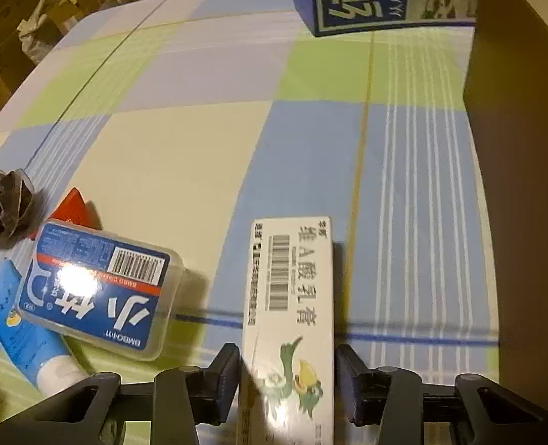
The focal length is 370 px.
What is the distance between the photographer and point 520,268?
0.143m

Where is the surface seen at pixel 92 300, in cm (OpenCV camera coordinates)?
(-8.6, 3.5, 16.3)

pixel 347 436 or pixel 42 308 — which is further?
pixel 42 308

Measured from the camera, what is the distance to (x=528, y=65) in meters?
0.131

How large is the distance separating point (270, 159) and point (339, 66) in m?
0.119

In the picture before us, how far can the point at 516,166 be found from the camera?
0.508 feet

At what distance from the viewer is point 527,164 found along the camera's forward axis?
0.460 ft

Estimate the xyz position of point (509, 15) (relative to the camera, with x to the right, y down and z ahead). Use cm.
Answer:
(11.6, -11.0, 14.4)

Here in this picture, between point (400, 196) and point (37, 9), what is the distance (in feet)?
3.564

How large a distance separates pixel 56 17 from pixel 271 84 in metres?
0.875

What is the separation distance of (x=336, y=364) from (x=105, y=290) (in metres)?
0.110

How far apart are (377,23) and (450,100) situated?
122mm

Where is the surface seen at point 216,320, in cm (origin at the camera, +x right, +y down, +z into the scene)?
(-3.0, 5.0, 18.8)

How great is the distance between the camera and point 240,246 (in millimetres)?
211

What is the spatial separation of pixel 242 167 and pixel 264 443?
173 mm

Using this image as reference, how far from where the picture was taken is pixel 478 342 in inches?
6.30

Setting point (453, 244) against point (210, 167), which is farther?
point (210, 167)

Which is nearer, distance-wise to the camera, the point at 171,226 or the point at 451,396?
the point at 451,396

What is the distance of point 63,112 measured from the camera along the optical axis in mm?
331

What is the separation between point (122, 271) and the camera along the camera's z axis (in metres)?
0.169

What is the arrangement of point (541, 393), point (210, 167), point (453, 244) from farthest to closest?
1. point (210, 167)
2. point (453, 244)
3. point (541, 393)

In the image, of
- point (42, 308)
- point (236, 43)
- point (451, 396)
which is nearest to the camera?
point (451, 396)

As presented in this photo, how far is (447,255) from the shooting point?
18.9cm
